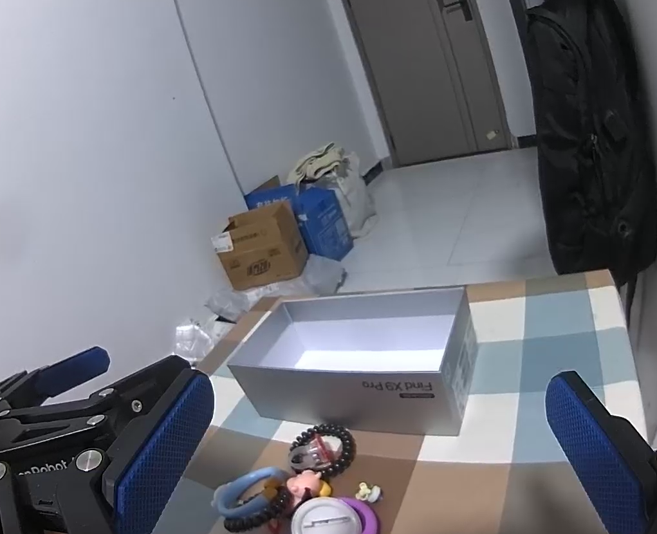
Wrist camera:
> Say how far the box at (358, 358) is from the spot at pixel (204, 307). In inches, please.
They're about 43.1 inches apart.
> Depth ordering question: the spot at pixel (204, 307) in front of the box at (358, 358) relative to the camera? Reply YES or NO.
NO
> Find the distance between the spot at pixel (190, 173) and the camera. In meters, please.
Maybe 1.336 meters.
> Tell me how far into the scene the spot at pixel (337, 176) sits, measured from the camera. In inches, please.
It's 64.3 inches away.
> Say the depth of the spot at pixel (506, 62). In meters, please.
2.017 meters from the camera.
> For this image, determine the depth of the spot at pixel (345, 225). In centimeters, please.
It's 167.0 centimeters away.
